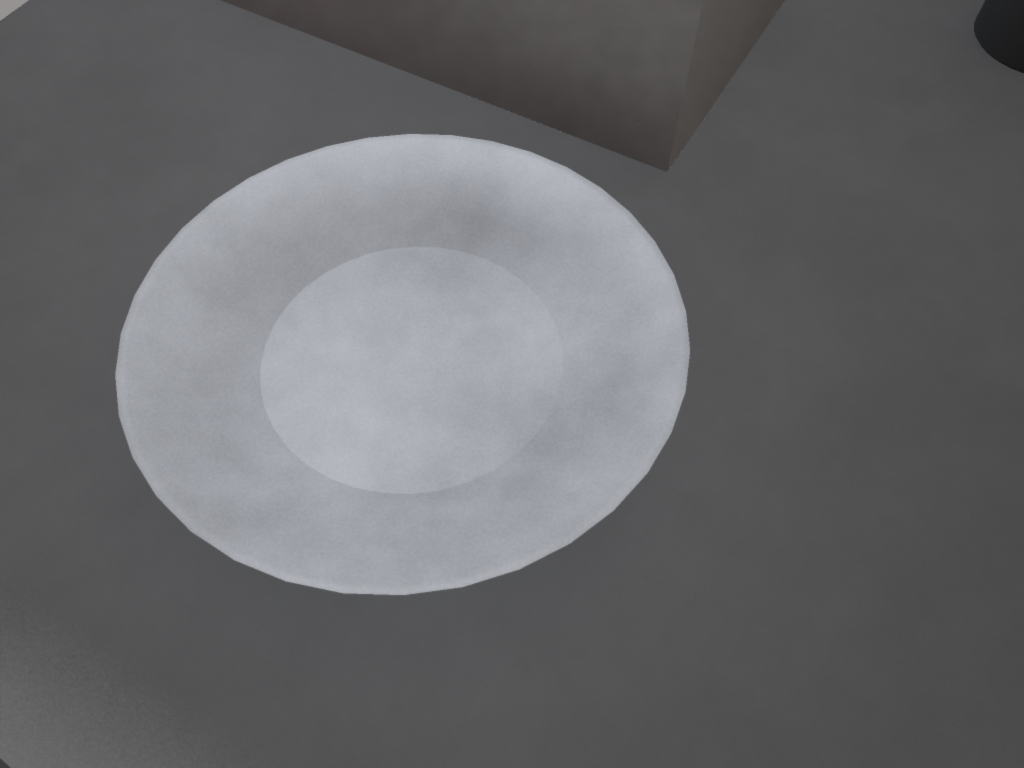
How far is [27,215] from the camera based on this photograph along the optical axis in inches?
12.70

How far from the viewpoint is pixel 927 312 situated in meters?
0.300

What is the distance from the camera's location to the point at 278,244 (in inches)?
11.79

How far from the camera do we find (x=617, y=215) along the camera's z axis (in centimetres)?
29.3

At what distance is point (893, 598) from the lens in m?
0.242

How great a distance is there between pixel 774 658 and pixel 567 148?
0.692 feet

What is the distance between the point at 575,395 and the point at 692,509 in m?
0.051

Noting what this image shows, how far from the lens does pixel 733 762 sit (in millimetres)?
218

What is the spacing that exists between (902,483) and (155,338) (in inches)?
9.33

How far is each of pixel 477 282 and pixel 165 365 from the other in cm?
10.7

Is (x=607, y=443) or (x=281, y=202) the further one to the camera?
(x=281, y=202)

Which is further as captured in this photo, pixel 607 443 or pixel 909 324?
pixel 909 324

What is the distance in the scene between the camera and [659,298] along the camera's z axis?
0.902ft

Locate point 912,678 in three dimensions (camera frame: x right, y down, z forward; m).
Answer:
(0.108, 0.080, 0.230)

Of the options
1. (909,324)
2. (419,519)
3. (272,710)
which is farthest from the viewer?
(909,324)

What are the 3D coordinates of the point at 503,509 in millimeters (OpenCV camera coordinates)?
(-2, 36, 243)

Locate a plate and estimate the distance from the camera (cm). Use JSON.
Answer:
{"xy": [402, 364], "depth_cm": 28.1}

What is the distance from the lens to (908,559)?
0.249m
